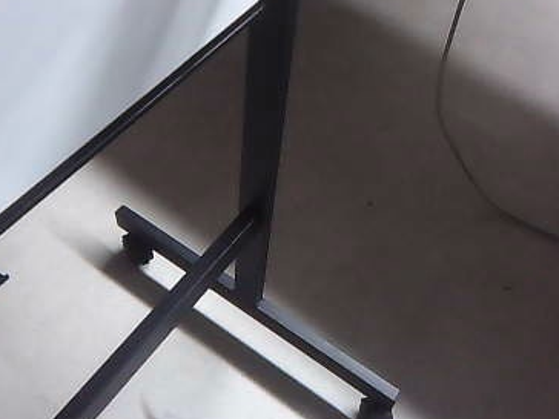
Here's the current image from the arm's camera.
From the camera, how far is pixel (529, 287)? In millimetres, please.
Around 1232 millimetres.
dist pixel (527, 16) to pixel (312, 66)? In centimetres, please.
I'd say 55.3 centimetres.
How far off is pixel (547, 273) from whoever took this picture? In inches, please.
Roughly 49.3 inches.
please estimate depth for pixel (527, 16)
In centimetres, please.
Maybe 165.9 centimetres.
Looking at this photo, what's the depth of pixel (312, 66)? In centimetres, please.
About 152.4 centimetres from the camera.
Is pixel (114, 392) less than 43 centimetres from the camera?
no
